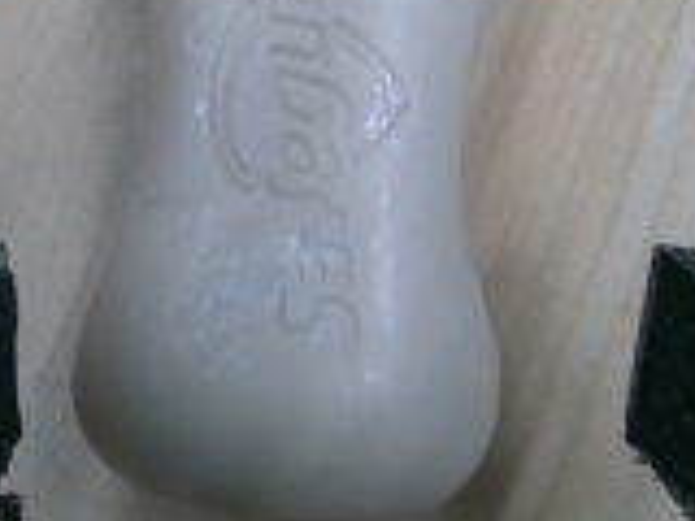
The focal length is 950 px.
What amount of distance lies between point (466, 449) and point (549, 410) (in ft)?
0.086

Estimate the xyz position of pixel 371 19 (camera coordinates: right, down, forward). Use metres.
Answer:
(0.002, -0.028, 0.109)

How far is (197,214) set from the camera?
10.4 centimetres

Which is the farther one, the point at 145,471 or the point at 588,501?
the point at 588,501

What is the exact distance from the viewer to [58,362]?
133 mm

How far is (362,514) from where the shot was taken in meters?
0.109

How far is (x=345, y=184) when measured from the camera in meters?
0.105

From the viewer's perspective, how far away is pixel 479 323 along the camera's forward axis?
111 millimetres

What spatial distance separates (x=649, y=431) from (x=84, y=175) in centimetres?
8.4

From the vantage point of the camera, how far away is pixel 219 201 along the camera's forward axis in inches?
4.12

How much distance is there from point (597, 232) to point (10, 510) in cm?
9.1

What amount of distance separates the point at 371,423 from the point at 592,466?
0.042 meters

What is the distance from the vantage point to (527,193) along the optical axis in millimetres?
136

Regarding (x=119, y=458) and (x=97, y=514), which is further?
(x=97, y=514)

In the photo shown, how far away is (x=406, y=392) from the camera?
0.104 metres

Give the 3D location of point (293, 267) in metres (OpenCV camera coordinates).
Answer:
(-0.006, 0.001, 0.104)

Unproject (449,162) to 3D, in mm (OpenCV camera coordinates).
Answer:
(12, -11, 112)

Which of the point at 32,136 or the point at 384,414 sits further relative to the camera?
the point at 32,136

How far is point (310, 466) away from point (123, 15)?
3.02 inches

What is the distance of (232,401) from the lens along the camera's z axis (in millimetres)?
102
